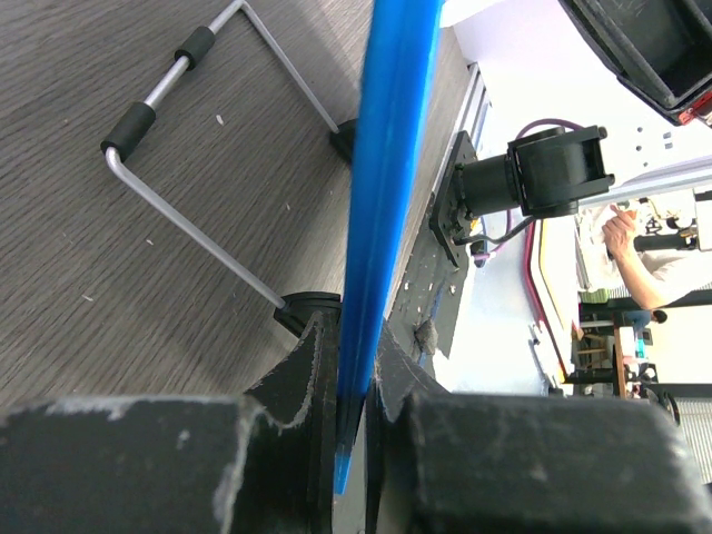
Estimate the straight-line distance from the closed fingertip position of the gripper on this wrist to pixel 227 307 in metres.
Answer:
0.085

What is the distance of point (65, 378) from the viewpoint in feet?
0.482

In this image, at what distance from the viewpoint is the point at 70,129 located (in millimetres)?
160

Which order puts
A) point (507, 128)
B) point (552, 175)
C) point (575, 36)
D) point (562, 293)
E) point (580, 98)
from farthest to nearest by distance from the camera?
point (562, 293)
point (507, 128)
point (580, 98)
point (575, 36)
point (552, 175)

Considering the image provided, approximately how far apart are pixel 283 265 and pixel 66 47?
5.34 inches

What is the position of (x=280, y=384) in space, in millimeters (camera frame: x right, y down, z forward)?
(-15, 22, 85)

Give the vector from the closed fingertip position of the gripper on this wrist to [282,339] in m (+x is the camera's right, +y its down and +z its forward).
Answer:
(-0.037, 0.020, 0.089)

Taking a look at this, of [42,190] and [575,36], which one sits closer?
[42,190]

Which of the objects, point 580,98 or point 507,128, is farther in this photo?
point 507,128

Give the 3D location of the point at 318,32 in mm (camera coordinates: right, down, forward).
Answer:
(-28, -171, 314)

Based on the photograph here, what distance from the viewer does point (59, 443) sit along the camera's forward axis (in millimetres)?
31

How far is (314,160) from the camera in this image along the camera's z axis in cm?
28.7

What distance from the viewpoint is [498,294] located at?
0.607m

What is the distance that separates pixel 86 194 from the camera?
0.161 m

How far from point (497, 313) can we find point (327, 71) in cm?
40.0

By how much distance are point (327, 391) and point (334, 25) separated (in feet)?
1.078

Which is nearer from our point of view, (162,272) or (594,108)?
(162,272)

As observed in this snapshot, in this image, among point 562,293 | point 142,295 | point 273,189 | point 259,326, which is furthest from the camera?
point 562,293

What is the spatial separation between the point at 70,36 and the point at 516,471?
8.19 inches

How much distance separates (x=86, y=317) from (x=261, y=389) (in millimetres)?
108

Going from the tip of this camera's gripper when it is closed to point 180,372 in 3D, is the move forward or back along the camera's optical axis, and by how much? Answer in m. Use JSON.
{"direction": "forward", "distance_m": 0.035}

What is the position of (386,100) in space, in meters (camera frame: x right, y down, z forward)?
(0.003, -0.019, 0.049)

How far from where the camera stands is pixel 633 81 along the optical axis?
0.177 metres

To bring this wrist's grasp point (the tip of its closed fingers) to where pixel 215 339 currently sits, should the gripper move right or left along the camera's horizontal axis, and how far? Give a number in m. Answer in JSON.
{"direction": "left", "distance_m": 0.062}

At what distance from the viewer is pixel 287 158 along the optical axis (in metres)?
0.265

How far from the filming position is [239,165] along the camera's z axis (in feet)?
0.754

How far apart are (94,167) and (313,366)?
12.9cm
